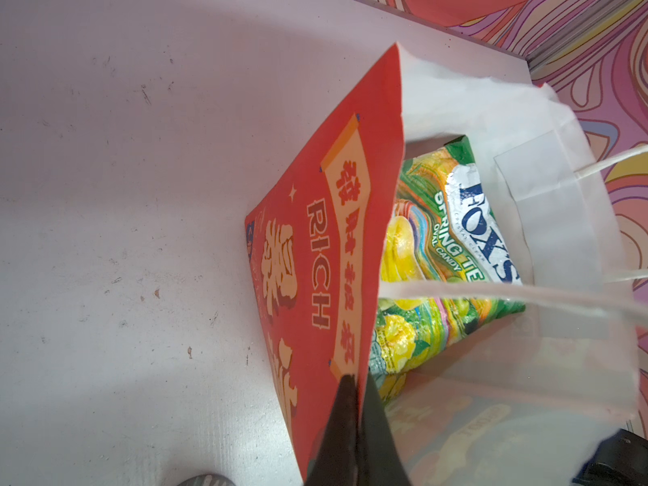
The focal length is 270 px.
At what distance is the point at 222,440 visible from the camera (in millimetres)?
290

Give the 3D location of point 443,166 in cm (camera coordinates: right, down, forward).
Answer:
(8.1, -4.8, 17.4)

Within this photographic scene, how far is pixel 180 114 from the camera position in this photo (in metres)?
0.322

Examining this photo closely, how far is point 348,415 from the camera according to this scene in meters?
0.075

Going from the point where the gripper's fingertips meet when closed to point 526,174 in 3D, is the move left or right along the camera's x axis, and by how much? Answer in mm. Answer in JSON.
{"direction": "right", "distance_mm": 131}

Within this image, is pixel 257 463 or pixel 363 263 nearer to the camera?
pixel 363 263

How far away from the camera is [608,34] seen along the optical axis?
0.533 metres

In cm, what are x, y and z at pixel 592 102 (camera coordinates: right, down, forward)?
(62.8, -30.8, 56.8)

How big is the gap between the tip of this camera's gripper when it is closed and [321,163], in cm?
8.4

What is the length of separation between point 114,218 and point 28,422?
6.54 inches

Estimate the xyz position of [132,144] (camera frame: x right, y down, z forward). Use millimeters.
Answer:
(-196, -96, 302)

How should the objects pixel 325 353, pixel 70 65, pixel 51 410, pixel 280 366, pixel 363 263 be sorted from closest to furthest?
pixel 363 263
pixel 325 353
pixel 280 366
pixel 51 410
pixel 70 65

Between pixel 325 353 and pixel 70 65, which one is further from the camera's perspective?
pixel 70 65

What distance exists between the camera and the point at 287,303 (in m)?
0.153

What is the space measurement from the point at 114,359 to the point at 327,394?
0.261 m

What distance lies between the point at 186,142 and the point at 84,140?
0.087 m

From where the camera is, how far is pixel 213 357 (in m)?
0.298

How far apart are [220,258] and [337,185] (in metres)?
0.246

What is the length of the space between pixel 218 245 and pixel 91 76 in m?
0.199

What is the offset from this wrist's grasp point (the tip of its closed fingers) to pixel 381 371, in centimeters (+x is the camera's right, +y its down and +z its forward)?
(2.2, 1.5, 5.0)

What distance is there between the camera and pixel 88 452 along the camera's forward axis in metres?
0.257

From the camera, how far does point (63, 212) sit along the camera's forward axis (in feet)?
0.904

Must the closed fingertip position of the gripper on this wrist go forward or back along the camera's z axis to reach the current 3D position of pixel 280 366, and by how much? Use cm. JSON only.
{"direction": "forward", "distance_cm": 6.8}

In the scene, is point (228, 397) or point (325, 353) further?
point (228, 397)

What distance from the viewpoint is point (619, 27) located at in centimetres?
51.5

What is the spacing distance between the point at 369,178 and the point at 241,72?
0.347 meters

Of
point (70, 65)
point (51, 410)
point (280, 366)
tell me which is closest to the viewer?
point (280, 366)
